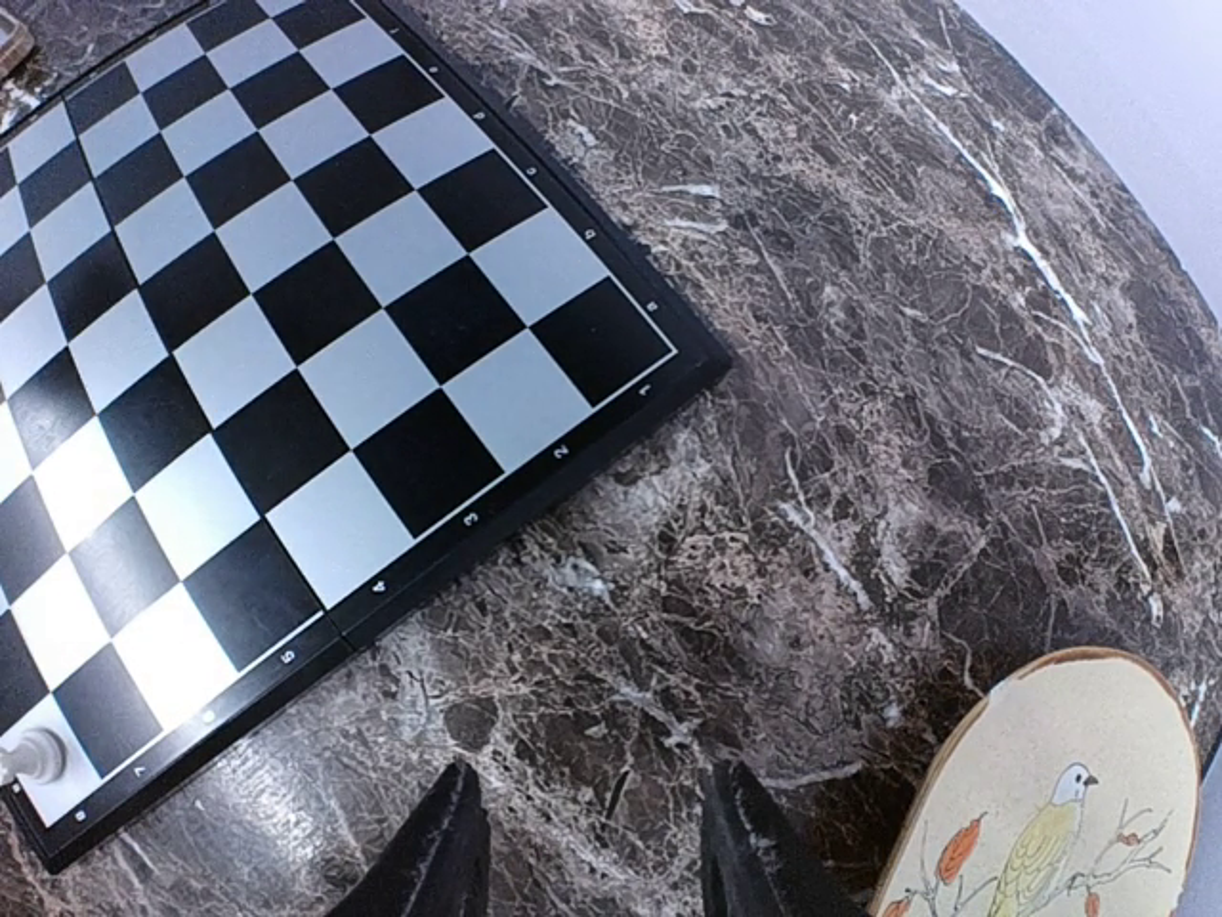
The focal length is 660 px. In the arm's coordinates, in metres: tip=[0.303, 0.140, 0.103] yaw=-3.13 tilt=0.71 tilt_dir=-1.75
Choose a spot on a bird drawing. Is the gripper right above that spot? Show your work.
Bird drawing: pixel (1041, 851)
Where the gripper would land: (545, 713)
Offset right in the picture ≈ 0.190 m
Offset up in the picture ≈ -0.077 m
Picture right, in the arm's axes = (cos(yaw), sin(yaw)) = (cos(-3.13), sin(-3.13)) = (-1.000, -0.012)
Picture up, in the arm's axes = (-sin(yaw), cos(yaw)) = (0.012, -1.000)
Move = offset right × picture right + offset up × picture up = 0.190 × (-1.000, -0.012) + (-0.077) × (0.012, -1.000) = (-0.191, 0.075) m
New position = tip + move = (0.303, 0.140) + (-0.191, 0.075) = (0.112, 0.215) m
Length of the move = √((-0.191)² + 0.075²) = 0.205 m
Lined up (within 0.02 m)? 0.205 ≥ 0.02, so no
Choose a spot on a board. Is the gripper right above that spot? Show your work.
Board: pixel (325, 333)
Where the gripper would land: (545, 713)
Offset right in the picture ≈ -0.069 m
Offset up in the picture ≈ 0.110 m
Picture right, in the arm's axes = (cos(yaw), sin(yaw)) = (cos(-3.13), sin(-3.13)) = (-1.000, -0.012)
Picture up, in the arm's axes = (-sin(yaw), cos(yaw)) = (0.012, -1.000)
Move = offset right × picture right + offset up × picture up = -0.069 × (-1.000, -0.012) + 0.110 × (0.012, -1.000) = (0.070, -0.109) m
New position = tip + move = (0.303, 0.140) + (0.070, -0.109) = (0.373, 0.031) m
Length of the move = √(0.070² + (-0.109)²) = 0.130 m
Lined up (within 0.02 m)? 0.130 ≥ 0.02, so no
